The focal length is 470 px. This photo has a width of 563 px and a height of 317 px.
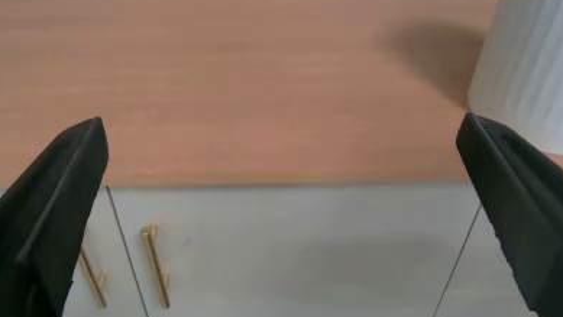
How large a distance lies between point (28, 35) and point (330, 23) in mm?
459

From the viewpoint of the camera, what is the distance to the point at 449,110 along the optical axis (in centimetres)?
54.2

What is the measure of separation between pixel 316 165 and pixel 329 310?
303 millimetres

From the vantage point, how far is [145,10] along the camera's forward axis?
2.475ft

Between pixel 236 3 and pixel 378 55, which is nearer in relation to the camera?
pixel 378 55

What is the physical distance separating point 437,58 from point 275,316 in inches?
16.70

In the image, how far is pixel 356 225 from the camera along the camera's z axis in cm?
53.5

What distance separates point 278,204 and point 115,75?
11.02 inches

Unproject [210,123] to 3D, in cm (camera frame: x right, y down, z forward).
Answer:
(-7.9, -3.9, 51.7)

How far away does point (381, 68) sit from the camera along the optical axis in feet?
2.01

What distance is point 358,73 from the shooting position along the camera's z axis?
0.60m

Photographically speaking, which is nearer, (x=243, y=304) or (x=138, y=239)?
(x=138, y=239)

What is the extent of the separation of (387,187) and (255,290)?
25.2 centimetres

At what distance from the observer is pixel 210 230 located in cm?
53.0

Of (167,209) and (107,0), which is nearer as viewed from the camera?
(167,209)

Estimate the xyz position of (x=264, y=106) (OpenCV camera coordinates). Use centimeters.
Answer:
(-2.1, -6.0, 54.3)

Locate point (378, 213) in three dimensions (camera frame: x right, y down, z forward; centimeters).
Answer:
(10.4, 6.0, 52.1)

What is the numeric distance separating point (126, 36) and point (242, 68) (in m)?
0.20

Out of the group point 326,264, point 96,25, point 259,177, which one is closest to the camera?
point 259,177

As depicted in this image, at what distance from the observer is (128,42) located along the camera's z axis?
2.191 ft

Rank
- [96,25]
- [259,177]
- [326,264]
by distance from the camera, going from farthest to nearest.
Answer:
[96,25] > [326,264] > [259,177]

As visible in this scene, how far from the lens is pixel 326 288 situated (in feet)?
2.08

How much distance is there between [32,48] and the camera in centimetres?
65.3
